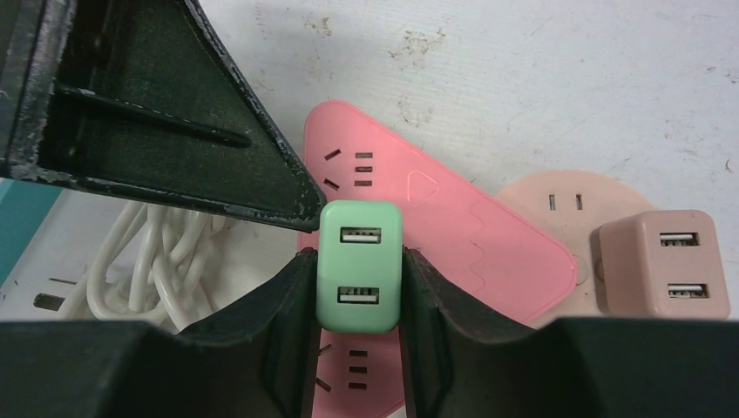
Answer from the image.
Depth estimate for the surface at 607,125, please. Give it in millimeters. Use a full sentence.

Seen from the camera, the surface at 607,125 lies at a depth of 218 millimeters.

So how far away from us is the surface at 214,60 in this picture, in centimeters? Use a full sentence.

The range from the camera to the surface at 214,60 is 11.5 centimeters.

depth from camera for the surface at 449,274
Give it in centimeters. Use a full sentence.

The surface at 449,274 lies at roughly 15.2 centimeters from the camera.

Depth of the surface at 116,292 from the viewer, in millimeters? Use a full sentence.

The surface at 116,292 sits 228 millimeters from the camera.

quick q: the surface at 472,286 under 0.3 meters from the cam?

Yes

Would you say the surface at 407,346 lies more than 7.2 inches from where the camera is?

No

